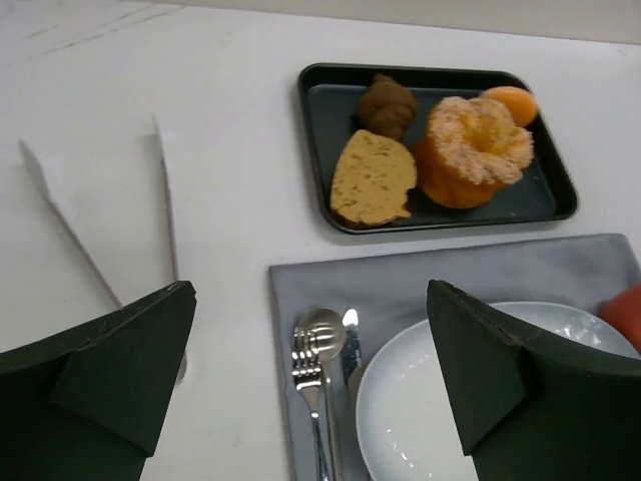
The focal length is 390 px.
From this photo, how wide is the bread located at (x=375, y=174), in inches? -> 3.3 in.
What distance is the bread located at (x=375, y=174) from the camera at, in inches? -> 17.0 in.
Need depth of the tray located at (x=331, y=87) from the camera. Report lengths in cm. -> 51.6 cm.
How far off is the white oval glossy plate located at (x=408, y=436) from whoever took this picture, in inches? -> 13.6 in.
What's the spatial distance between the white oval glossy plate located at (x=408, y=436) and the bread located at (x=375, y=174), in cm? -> 26.2 cm.
